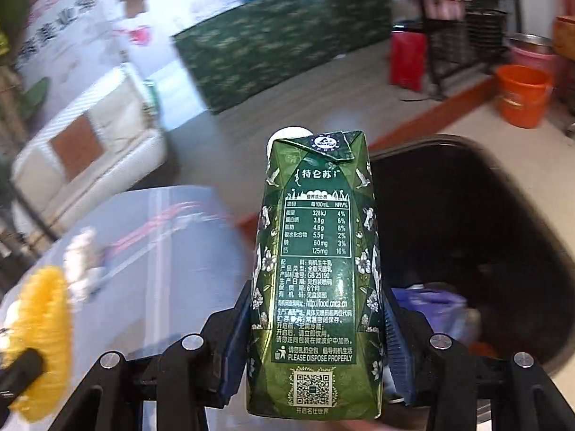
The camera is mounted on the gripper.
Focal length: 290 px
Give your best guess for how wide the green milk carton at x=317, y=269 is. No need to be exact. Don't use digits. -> Two inches
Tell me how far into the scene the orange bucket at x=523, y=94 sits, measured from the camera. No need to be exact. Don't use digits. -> Forty-two inches
